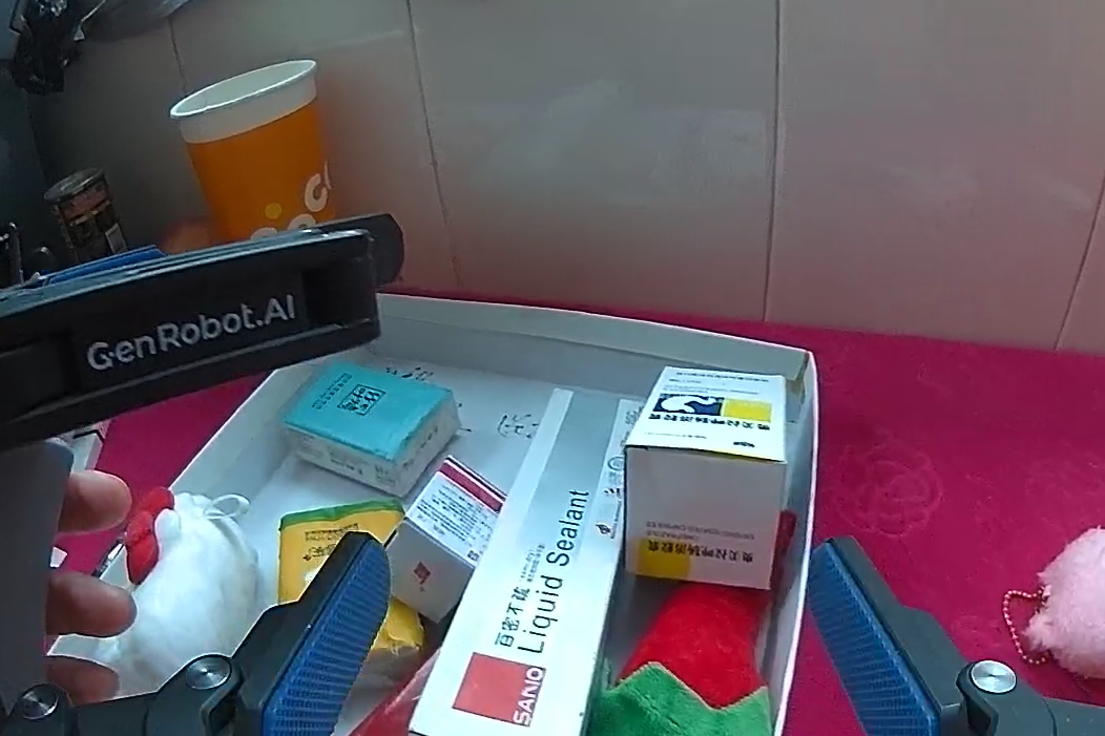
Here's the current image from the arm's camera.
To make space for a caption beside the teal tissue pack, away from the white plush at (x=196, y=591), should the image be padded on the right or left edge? Right.
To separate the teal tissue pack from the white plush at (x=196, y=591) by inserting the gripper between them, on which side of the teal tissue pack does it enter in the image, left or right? Left.
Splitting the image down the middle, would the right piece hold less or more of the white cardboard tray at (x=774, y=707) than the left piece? More.
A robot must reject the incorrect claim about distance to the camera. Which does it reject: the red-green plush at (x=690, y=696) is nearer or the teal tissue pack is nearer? The teal tissue pack is nearer.
